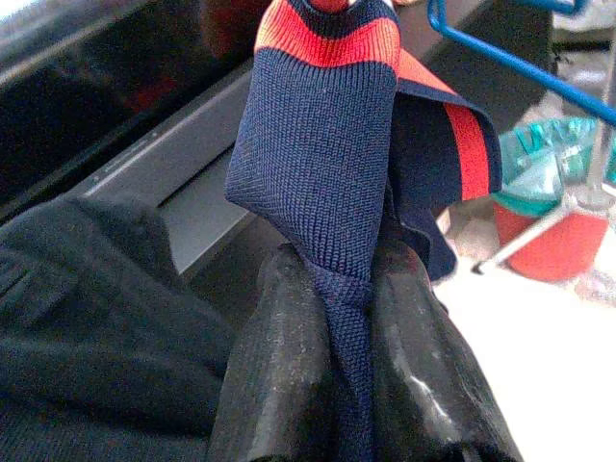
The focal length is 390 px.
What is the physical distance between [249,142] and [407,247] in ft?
0.14

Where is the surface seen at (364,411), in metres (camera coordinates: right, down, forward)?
(0.009, 0.031, 0.066)

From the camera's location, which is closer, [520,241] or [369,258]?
[369,258]

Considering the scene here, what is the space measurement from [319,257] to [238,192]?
2.7 cm

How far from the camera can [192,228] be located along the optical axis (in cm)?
47.5

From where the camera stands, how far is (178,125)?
555 millimetres

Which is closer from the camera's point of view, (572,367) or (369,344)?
(369,344)

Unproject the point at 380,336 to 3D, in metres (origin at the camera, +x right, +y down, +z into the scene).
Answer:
(0.011, 0.017, 0.062)

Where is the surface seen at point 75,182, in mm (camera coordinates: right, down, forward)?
(-357, -71, 593)

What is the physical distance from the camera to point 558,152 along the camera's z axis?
0.67m

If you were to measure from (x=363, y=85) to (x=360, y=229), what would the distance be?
3.0cm

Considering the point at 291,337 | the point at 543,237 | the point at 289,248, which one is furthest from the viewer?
the point at 543,237

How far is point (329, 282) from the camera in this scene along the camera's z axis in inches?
2.75

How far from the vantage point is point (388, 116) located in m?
0.08

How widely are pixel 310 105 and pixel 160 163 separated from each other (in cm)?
52.0

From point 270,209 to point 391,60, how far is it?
40 millimetres

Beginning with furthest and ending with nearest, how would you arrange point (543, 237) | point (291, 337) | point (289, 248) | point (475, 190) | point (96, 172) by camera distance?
point (543, 237), point (96, 172), point (475, 190), point (289, 248), point (291, 337)

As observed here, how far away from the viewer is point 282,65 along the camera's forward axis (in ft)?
0.27

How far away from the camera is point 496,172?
0.14 meters

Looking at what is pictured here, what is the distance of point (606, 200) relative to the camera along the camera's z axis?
1.918 ft

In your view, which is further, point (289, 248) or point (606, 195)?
point (606, 195)

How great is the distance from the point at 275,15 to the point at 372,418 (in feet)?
0.28

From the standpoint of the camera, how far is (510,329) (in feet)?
2.60
